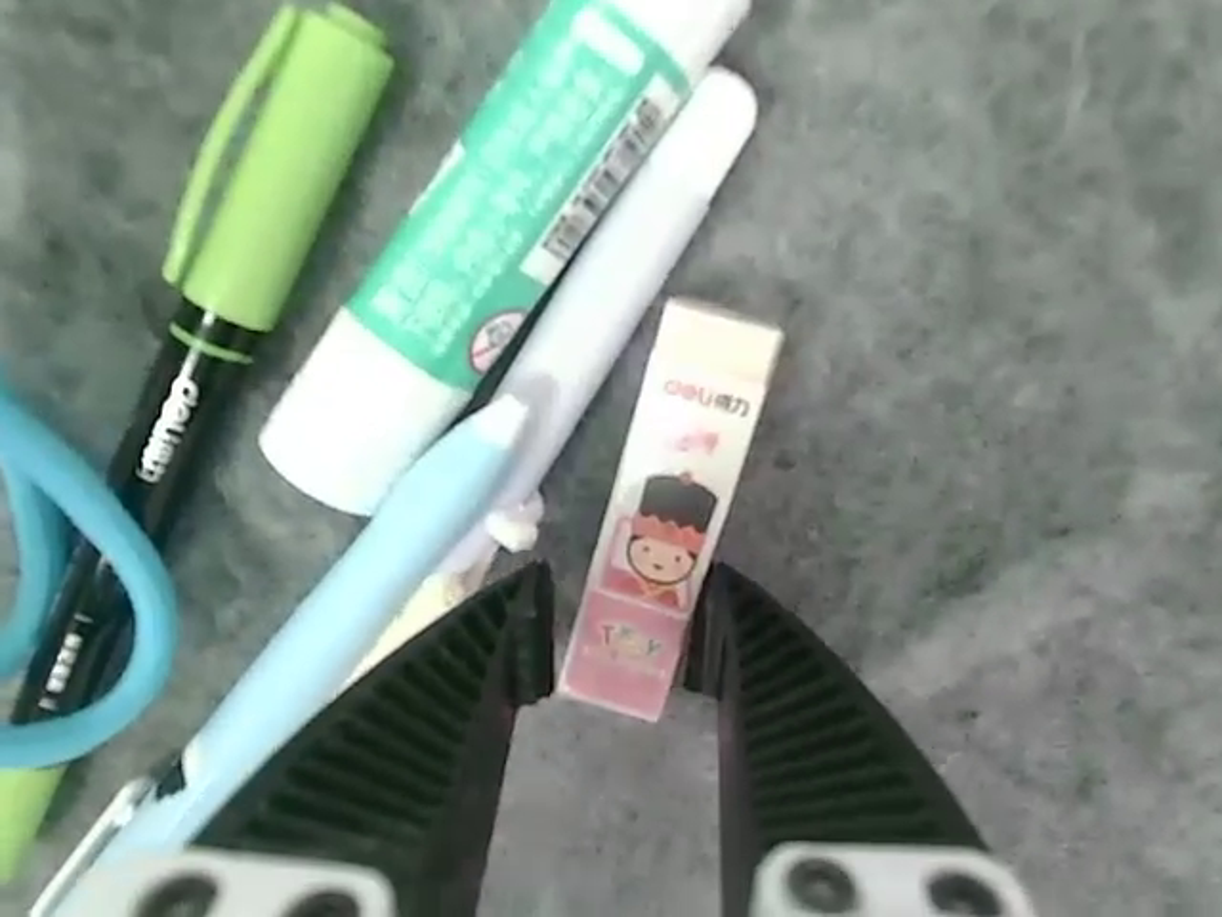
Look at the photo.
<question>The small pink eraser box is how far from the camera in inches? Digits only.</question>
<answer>4.8</answer>
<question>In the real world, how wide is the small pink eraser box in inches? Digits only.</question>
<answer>0.7</answer>
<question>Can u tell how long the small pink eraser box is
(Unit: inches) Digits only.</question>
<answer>2.5</answer>
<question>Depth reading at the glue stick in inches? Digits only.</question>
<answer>4.3</answer>
